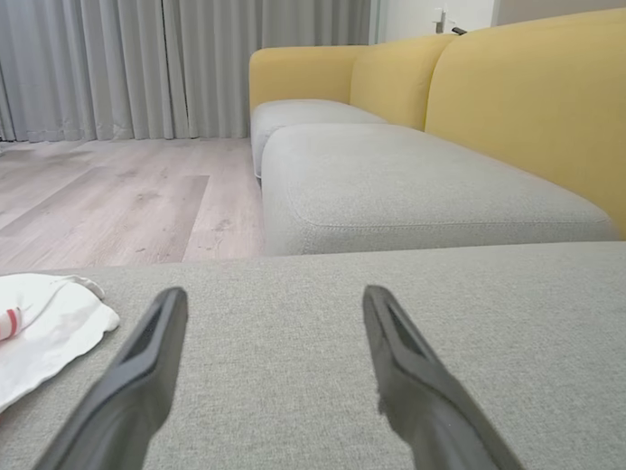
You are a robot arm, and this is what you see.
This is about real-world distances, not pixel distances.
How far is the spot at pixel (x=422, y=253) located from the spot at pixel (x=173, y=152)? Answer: Looks like 286.7cm.
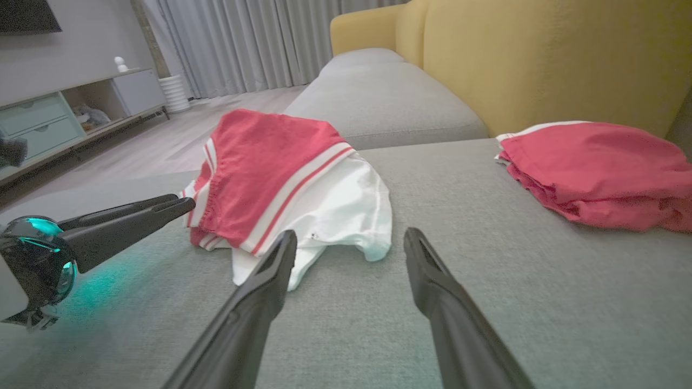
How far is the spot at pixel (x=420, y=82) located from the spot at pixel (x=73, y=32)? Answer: Looks like 301.0cm.
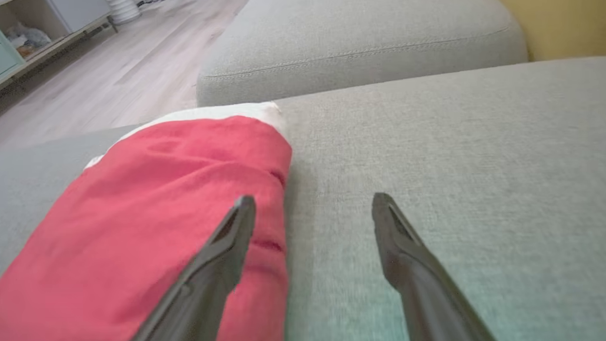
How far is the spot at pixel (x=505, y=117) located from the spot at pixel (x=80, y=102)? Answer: Looks like 190.6cm.
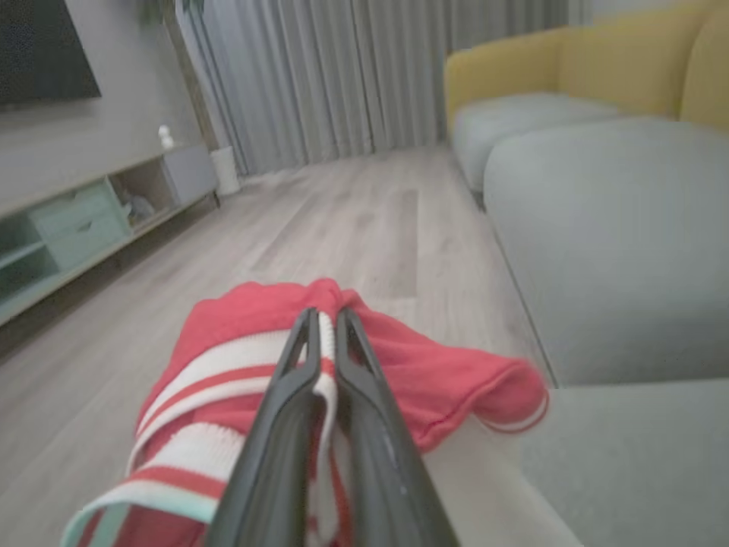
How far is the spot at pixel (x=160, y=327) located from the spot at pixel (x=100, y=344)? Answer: Looks like 22.8cm.
